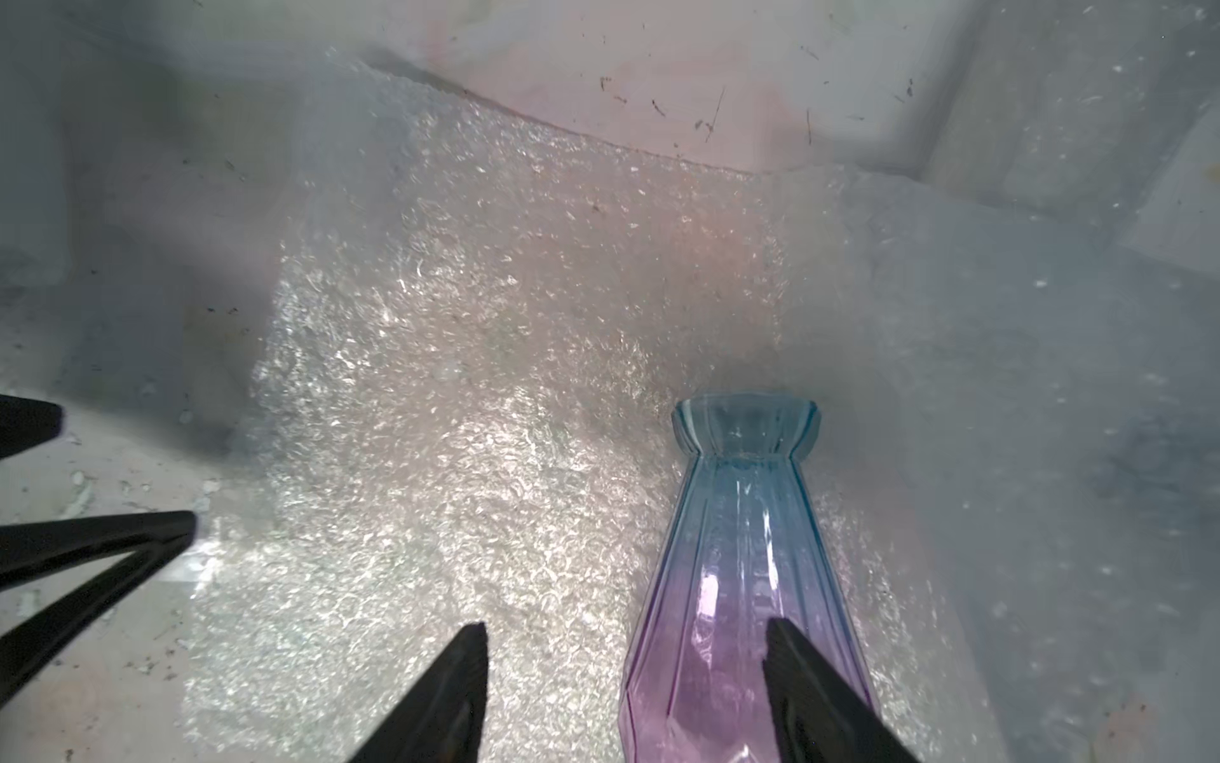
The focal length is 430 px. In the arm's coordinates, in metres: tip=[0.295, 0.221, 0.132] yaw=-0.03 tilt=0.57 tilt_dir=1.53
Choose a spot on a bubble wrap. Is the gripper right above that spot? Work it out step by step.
Bubble wrap: at (461, 428)
Where the gripper would land: (616, 531)
Offset right in the image ≈ -0.078 m
Offset up in the image ≈ 0.047 m
Image right, in the arm's axes = (cos(yaw), sin(yaw)) = (cos(-0.03), sin(-0.03)) = (1.000, -0.030)
Image up, in the arm's axes = (-sin(yaw), cos(yaw)) = (0.030, 1.000)
Move = offset right * image right + offset up * image up = -0.078 * (1.000, -0.030) + 0.047 * (0.030, 1.000) = (-0.077, 0.049) m
Goal = tip + move = (0.295, 0.221) + (-0.077, 0.049) = (0.218, 0.270) m
Length of the move = sqrt((-0.077)^2 + 0.049^2) = 0.091 m
Lined up (within 0.02 m)? 0.091 >= 0.02, so no
